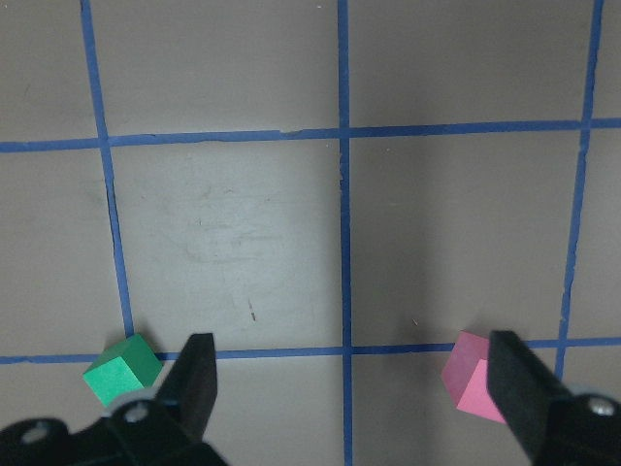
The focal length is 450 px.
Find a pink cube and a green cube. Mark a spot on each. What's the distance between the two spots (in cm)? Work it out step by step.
Pink cube: pixel (464, 374), depth ≈ 46.1 cm
Green cube: pixel (128, 366), depth ≈ 45.6 cm
Difference across the image ≈ 34.0 cm
Depth difference = 46.1 − 45.6 = 0.5 cm
Total distance = √(difference across the image² + depth difference²) = √(34.0² + 0.5²) = 34.0 cm
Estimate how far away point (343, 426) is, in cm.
52.6
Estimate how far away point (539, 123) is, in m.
0.445
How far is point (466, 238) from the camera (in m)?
0.472
